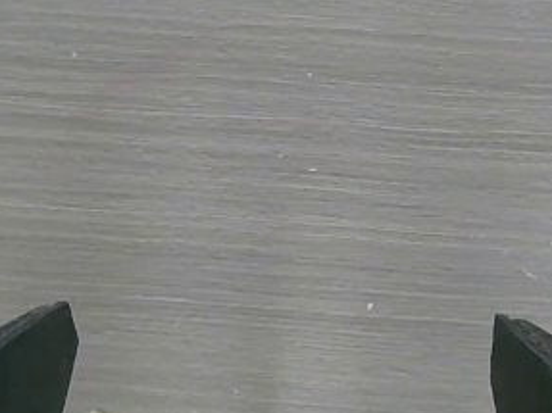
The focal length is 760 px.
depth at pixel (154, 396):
42.9 centimeters
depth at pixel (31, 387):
12.9 centimeters
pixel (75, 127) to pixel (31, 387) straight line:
37.3 centimeters
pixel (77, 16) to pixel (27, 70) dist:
4.9 centimeters
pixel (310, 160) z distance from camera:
46.7 centimeters
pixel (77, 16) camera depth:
50.7 centimeters
